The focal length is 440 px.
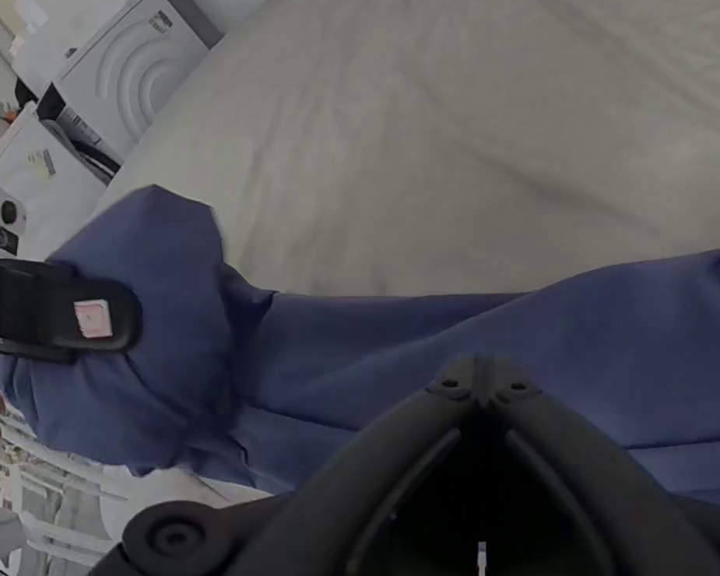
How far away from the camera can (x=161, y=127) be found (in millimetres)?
1045

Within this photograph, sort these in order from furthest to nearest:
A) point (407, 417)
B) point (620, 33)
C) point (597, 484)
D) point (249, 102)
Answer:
1. point (249, 102)
2. point (620, 33)
3. point (407, 417)
4. point (597, 484)

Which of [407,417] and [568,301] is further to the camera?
[568,301]

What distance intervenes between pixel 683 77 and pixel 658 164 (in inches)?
2.89

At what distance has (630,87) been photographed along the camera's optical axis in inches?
8.89

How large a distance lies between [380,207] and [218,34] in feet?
5.419

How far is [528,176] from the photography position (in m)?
0.254

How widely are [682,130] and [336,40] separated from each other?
0.530 m

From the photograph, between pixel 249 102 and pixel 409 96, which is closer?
pixel 409 96

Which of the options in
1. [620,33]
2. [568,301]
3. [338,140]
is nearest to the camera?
[568,301]

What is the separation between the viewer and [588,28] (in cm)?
27.1

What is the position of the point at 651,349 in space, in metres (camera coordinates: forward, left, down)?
(0.141, -0.105, 0.029)

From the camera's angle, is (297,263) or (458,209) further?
(297,263)

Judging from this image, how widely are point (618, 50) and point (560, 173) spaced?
11.8 centimetres

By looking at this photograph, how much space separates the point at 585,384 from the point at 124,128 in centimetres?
149.2

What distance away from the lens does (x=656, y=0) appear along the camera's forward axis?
9.24 inches

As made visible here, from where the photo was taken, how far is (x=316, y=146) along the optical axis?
44.1 centimetres

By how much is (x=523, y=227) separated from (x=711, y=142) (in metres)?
0.120

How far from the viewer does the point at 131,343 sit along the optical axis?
0.218 meters

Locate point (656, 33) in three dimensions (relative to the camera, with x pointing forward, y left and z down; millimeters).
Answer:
(225, -208, -176)

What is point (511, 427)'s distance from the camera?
0.077m

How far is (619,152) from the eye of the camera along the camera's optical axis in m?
0.215

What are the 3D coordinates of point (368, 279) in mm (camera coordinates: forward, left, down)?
(307, -6, -6)
